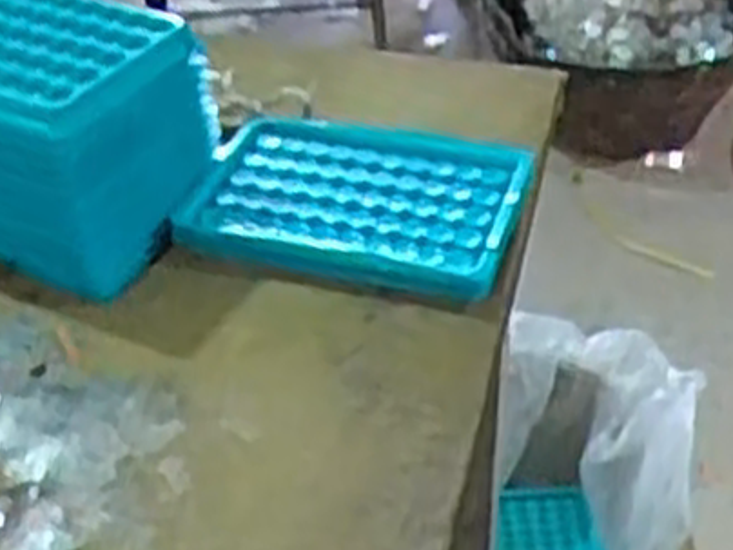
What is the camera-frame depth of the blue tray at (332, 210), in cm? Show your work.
Opposite edges: (205, 176), (515, 230)
Actual span parallel to the image plane ≈ 13.2 cm
Span in pixels = √((515 - 205)² + (230 - 176)²) = 315 px
Focal length ≈ 1400 px
Depth = focal length · actual span / span in pixels = 1400 · 13.2 / 315 = 58.7 cm
